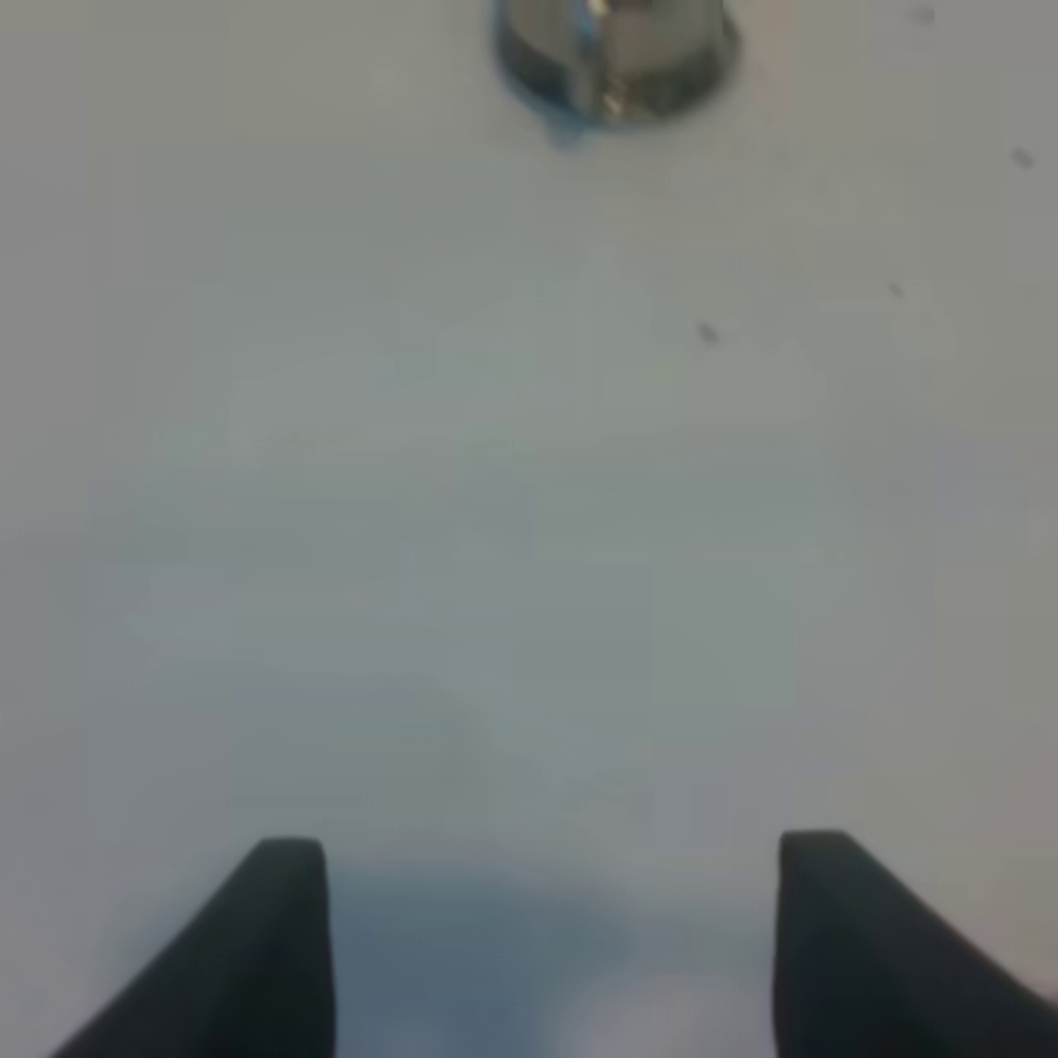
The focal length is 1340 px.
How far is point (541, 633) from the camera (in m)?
0.41
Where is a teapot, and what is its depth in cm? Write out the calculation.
Position in the image: (616, 51)
Edges: (501, 62), (730, 62)
Size in the image = 730 − 501 = 229 px
True size ≈ 8.8 cm
Depth = focal length × true size ÷ size in the image = 1340 × 8.8 ÷ 229 = 51.5 cm
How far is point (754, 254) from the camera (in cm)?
47.8
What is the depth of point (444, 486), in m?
0.43
